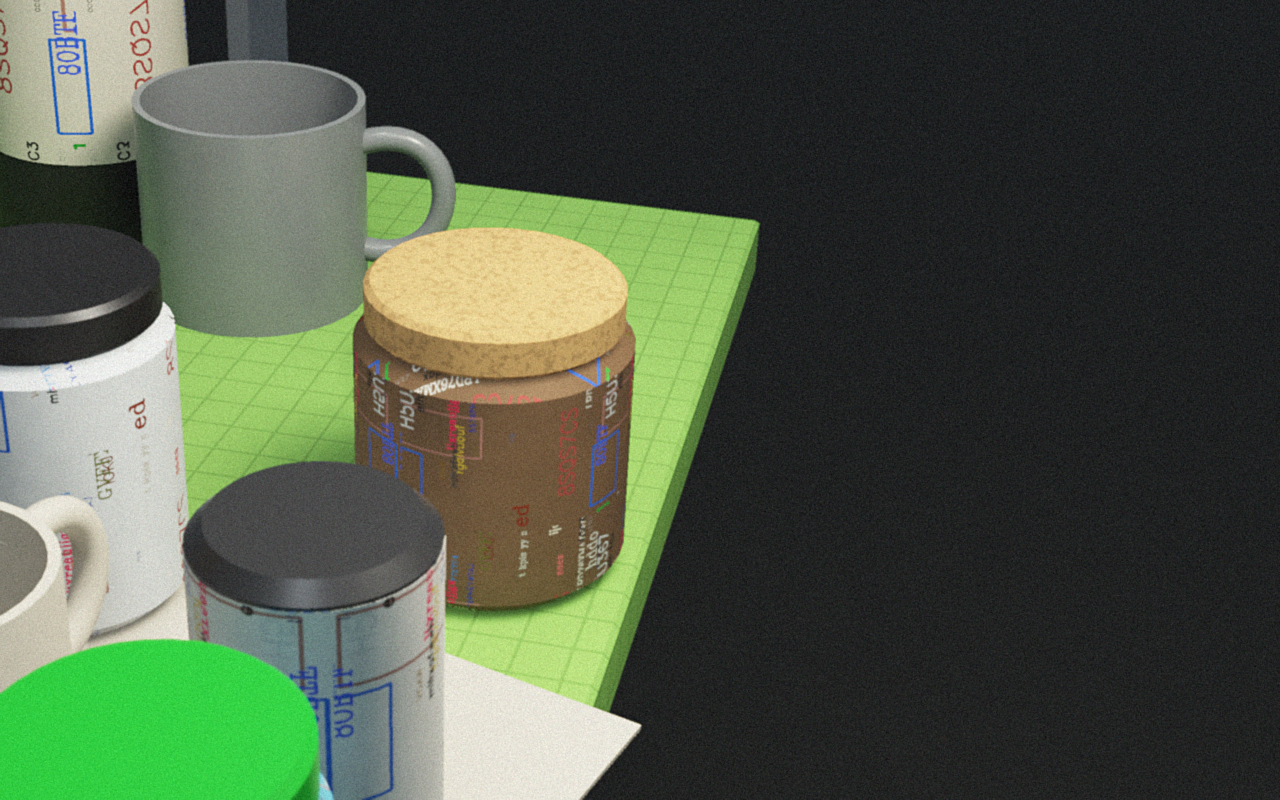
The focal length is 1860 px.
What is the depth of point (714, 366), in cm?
76.4
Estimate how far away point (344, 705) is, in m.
0.371
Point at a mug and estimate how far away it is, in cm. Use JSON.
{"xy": [265, 196], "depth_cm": 71.5}
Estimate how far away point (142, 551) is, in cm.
55.3
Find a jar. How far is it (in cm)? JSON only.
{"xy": [501, 405], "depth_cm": 54.4}
